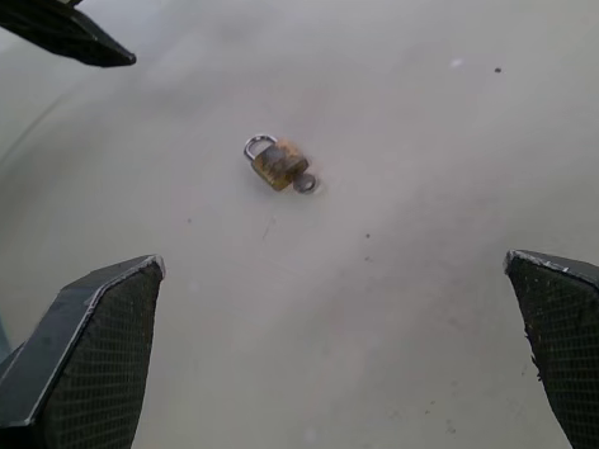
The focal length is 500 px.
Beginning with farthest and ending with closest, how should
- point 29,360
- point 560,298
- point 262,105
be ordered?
point 262,105
point 560,298
point 29,360

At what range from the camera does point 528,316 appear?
0.313 ft

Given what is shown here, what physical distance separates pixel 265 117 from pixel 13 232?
0.608ft

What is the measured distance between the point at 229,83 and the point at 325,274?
0.168 m

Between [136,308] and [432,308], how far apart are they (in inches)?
5.44

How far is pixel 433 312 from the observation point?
0.194 meters

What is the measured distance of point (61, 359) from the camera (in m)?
0.062

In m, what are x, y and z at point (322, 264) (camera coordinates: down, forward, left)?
(0.018, 0.230, -0.011)

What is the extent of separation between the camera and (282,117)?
295 millimetres

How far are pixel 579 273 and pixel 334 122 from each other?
211 mm

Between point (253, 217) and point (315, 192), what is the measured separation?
35 millimetres

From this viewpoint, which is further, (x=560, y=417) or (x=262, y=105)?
(x=262, y=105)

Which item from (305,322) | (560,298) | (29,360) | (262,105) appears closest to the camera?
(29,360)

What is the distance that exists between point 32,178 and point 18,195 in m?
0.016

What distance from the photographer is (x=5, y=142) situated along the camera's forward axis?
39.3cm

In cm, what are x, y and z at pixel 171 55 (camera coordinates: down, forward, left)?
(-12.8, 37.8, 9.6)

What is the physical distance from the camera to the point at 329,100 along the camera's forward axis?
0.290m

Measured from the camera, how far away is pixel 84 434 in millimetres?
63

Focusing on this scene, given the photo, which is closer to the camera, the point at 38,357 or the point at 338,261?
the point at 38,357

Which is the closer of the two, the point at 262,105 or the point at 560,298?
the point at 560,298

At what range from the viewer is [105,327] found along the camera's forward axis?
72 mm

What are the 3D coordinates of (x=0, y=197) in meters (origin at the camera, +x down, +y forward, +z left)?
(-0.020, 0.354, 0.214)

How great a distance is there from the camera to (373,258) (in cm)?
22.2
